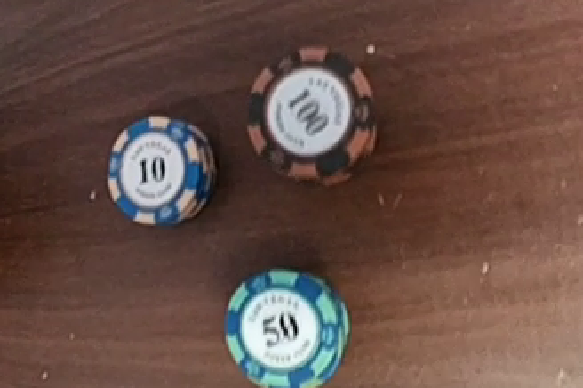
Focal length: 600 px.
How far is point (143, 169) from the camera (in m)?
0.217
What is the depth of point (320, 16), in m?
0.230
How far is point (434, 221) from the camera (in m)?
0.210
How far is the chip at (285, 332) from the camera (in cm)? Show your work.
Actual size ≈ 4.3 cm
Edge pixels: (225, 317), (346, 347)
Size in the image = √((346 - 225)² + (347 - 317)²) = 125 px
Depth = focal length × actual size / size in the image = 600 × 4.3 / 125 = 20.6 cm
